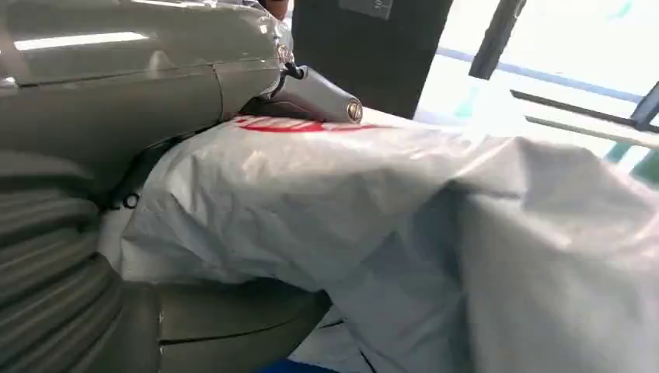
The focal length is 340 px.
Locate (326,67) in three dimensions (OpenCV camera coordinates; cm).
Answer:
(-0.2, -11.4, 31.8)

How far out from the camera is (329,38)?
0.304m

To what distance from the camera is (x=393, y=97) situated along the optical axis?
314 millimetres

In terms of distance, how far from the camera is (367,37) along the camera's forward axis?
29.5 cm

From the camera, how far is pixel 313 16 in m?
0.299

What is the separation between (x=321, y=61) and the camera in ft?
1.039

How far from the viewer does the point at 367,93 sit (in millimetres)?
318

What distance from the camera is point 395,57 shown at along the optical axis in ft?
0.972

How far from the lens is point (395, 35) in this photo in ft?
0.946

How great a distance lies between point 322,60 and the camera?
1.036 feet
